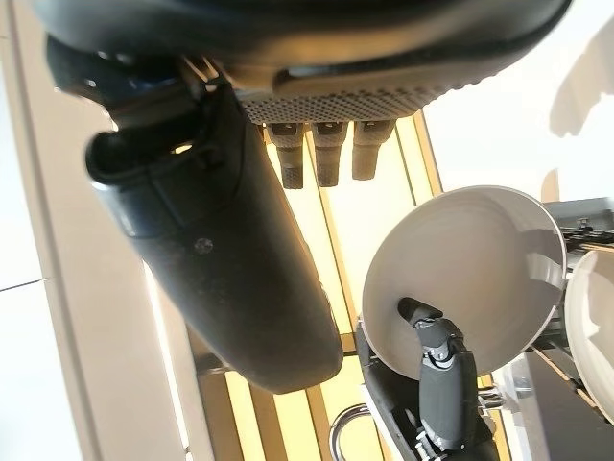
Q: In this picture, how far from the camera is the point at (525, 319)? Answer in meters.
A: I'd say 0.273 m.
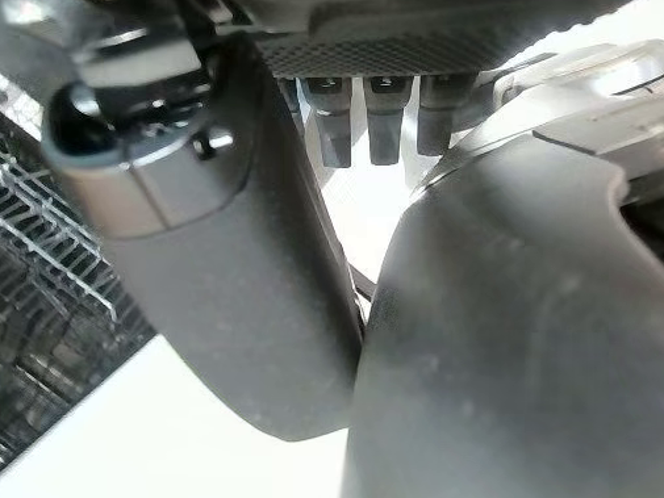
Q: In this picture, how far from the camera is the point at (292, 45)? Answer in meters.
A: I'd say 0.066 m.
